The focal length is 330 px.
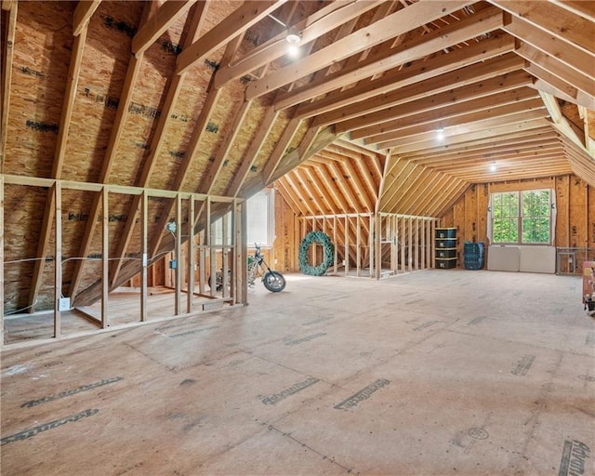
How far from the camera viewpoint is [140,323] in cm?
423

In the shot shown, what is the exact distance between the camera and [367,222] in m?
8.92

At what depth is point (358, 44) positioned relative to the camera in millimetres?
2863

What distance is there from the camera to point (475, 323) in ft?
14.0

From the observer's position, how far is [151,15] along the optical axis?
2.78 m

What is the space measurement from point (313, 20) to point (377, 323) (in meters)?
3.40

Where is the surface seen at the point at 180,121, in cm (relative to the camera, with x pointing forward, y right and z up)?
(388, -137, 137)

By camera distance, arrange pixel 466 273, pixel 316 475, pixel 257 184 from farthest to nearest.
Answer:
1. pixel 466 273
2. pixel 257 184
3. pixel 316 475

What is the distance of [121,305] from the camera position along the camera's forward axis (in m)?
5.54

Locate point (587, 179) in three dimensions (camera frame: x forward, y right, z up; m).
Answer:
(8.75, 7.66, 1.54)

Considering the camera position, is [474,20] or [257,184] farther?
[257,184]

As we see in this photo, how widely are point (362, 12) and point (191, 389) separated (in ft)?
10.1

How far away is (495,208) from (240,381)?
37.3 feet

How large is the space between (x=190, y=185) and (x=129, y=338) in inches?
86.8

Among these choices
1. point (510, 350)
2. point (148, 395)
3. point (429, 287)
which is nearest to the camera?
point (148, 395)

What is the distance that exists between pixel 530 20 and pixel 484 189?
10.5 m

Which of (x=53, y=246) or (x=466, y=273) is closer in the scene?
(x=53, y=246)

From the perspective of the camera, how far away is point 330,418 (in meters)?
2.03

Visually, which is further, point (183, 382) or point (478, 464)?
point (183, 382)

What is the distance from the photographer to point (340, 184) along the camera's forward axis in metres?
8.37

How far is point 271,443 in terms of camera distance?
179cm

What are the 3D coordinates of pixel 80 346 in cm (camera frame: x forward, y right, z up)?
(344, -226, -113)

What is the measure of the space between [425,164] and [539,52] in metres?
5.70
